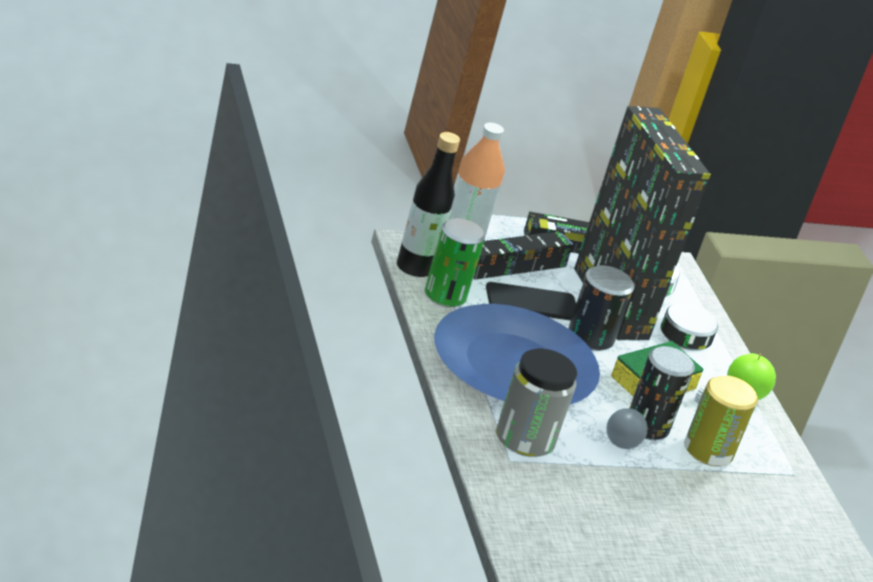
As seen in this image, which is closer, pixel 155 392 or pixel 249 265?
pixel 249 265

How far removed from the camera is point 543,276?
108.71 inches

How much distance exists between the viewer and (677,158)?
2.53 m

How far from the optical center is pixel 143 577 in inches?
117.03

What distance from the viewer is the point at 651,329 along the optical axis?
8.743 ft

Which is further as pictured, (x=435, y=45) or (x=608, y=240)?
(x=435, y=45)

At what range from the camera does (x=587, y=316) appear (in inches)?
101.95

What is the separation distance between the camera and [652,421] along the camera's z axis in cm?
244.1

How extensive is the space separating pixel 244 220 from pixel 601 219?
0.62m

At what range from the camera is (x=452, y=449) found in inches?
92.31

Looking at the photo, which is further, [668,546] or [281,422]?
[668,546]

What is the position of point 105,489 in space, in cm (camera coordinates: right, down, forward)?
(-66.5, 39.8, 350.6)

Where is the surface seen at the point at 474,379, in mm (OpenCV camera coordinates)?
(53, 125, 2464)

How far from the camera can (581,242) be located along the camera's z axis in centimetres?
283.2

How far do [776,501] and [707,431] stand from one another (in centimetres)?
13.6

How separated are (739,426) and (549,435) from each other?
0.895 feet

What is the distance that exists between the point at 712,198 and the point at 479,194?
1867 mm
